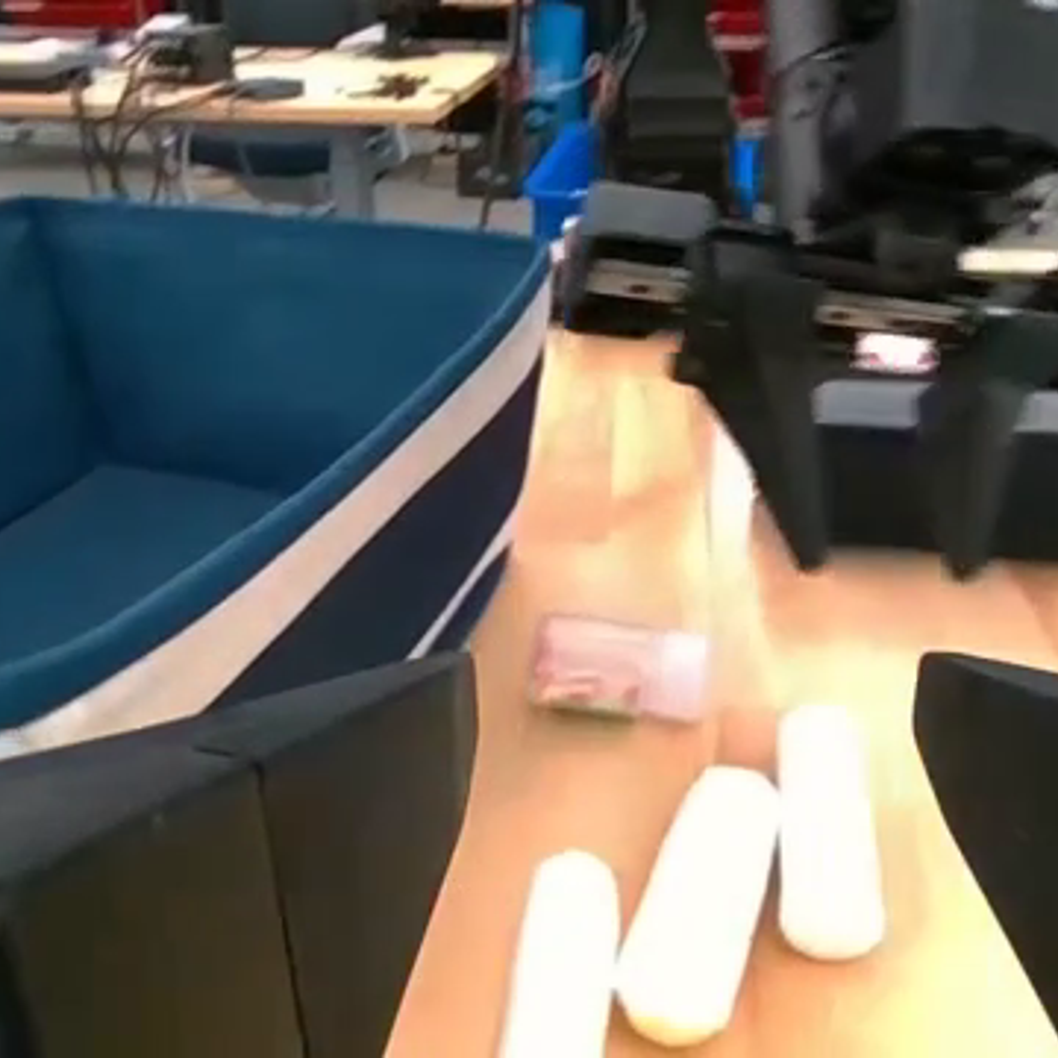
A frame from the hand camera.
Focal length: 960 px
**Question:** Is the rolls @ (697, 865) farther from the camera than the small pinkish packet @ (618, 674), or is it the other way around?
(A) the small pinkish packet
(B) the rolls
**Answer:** A

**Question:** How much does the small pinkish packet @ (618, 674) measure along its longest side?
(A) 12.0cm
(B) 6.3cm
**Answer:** B

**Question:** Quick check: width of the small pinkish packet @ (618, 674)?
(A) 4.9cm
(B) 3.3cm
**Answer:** B

